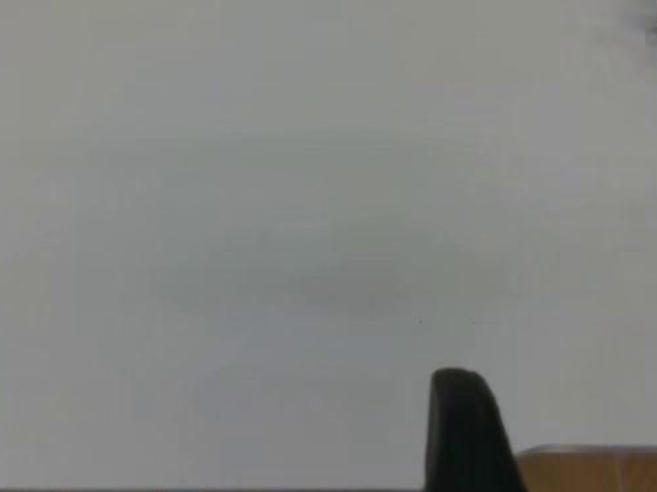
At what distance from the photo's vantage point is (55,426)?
18.35 inches

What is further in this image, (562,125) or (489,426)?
(562,125)

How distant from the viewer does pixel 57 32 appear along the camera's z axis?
1.938ft

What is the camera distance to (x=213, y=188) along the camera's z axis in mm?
535

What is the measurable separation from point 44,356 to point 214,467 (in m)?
0.124

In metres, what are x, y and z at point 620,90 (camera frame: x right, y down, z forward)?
(0.202, -0.108, 0.569)

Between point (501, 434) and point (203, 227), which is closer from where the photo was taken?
point (501, 434)

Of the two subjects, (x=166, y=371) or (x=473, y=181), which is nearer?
(x=166, y=371)

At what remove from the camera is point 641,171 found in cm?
54.1

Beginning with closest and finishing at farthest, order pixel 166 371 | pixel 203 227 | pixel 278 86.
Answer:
pixel 166 371 → pixel 203 227 → pixel 278 86

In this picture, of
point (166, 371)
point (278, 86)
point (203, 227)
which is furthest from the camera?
point (278, 86)

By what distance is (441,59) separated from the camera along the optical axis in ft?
1.907

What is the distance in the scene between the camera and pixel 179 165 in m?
0.543

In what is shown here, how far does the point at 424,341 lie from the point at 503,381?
5.1 cm

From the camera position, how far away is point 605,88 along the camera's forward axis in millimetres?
570

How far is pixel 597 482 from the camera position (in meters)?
1.456

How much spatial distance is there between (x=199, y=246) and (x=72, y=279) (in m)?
0.081

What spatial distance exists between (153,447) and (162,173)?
0.596ft

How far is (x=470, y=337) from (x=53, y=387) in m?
0.248

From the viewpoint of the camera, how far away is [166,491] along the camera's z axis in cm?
45.2

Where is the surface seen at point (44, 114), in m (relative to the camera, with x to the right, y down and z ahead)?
(-0.196, -0.091, 0.559)

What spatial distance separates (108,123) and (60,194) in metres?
0.061

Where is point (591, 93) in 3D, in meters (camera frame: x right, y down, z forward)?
(0.181, -0.106, 0.568)
